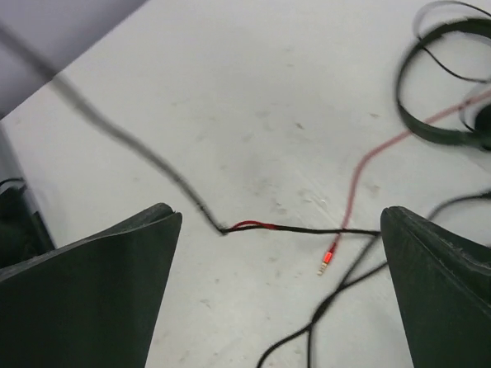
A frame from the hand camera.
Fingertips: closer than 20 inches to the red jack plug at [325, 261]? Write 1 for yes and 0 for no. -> 1
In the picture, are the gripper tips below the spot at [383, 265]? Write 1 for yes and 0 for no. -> 0
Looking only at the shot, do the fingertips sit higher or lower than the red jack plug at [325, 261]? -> higher
